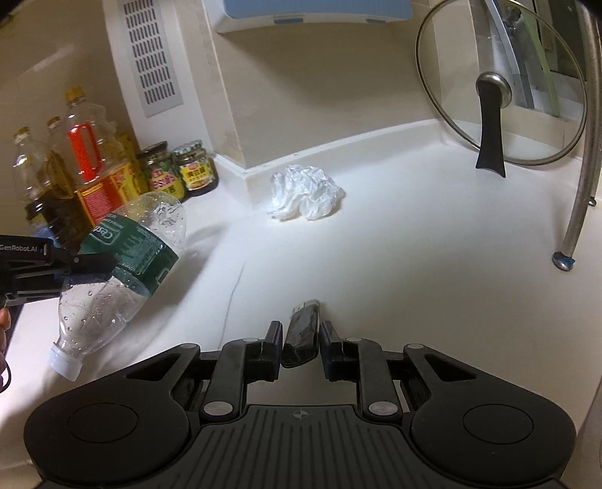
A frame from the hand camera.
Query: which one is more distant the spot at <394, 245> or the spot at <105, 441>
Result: The spot at <394, 245>.
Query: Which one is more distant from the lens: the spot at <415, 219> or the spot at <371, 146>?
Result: The spot at <371, 146>.
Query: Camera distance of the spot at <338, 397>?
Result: 16.8 cm.
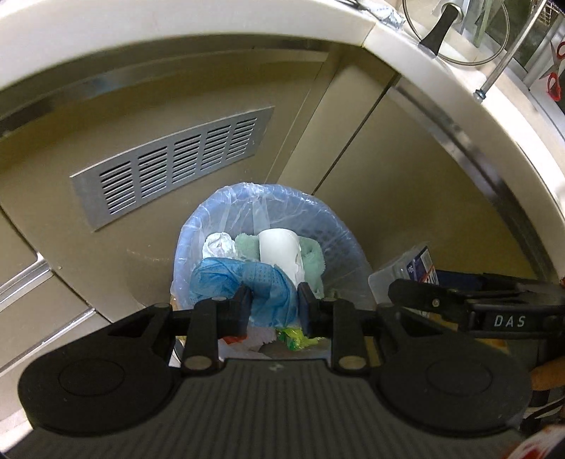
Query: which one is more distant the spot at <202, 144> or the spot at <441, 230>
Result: The spot at <441, 230>.
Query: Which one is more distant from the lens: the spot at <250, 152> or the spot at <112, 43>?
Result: The spot at <250, 152>.
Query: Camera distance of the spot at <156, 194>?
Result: 26.1 cm.
